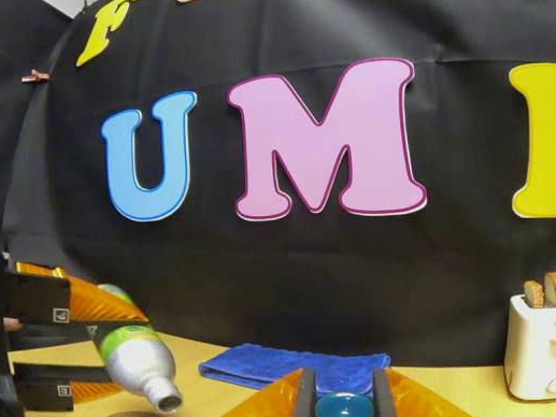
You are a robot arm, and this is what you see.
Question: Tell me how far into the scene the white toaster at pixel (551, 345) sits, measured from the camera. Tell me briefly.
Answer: The white toaster at pixel (551, 345) has a depth from the camera of 0.313 m.

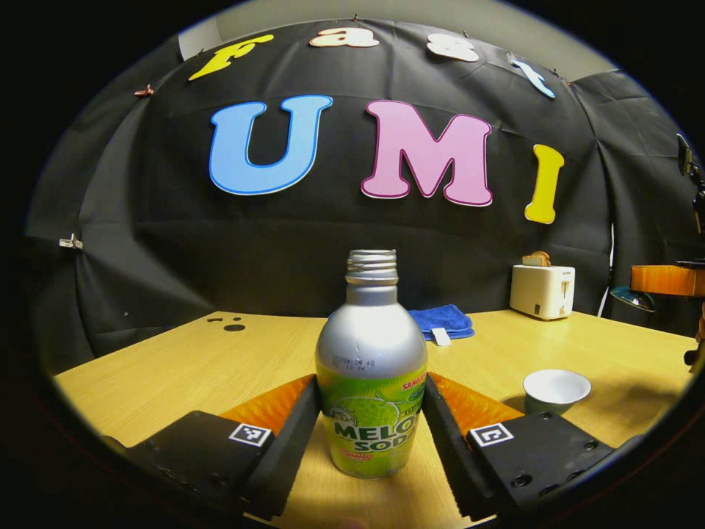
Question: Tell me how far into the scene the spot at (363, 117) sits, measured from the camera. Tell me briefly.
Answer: The spot at (363, 117) has a depth from the camera of 0.431 m.

